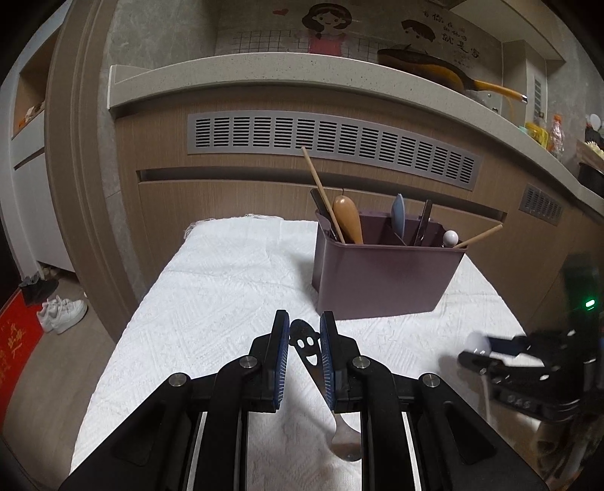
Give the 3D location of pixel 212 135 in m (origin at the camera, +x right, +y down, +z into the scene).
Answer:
(-0.166, -0.219, 0.364)

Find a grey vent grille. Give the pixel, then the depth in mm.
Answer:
[332, 140], 369 mm

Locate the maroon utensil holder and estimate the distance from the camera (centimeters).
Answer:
(384, 280), 24.4 centimeters

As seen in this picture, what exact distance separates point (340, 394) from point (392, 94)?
16.25 inches

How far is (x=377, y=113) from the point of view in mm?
340

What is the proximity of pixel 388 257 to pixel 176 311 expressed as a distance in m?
0.254

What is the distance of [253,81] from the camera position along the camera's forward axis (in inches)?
11.74

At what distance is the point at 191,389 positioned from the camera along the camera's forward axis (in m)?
0.061

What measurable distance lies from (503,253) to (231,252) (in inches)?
27.05

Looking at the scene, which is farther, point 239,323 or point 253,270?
point 253,270

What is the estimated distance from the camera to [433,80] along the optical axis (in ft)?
1.419

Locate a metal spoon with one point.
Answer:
[306,346]

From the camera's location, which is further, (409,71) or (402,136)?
(409,71)

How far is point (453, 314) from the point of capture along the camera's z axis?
0.935 ft

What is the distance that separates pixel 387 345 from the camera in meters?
0.240

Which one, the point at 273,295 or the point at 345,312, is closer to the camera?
the point at 345,312

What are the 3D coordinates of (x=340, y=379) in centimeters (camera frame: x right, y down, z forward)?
(1.2, 4.1, 6.9)

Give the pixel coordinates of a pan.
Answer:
(427, 68)

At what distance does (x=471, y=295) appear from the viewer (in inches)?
12.81

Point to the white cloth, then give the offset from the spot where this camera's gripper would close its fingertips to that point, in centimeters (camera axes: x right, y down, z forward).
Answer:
(211,302), offset (-11.5, 2.5, 14.3)

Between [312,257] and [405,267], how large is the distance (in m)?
0.172

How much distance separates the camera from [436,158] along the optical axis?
1.221 ft
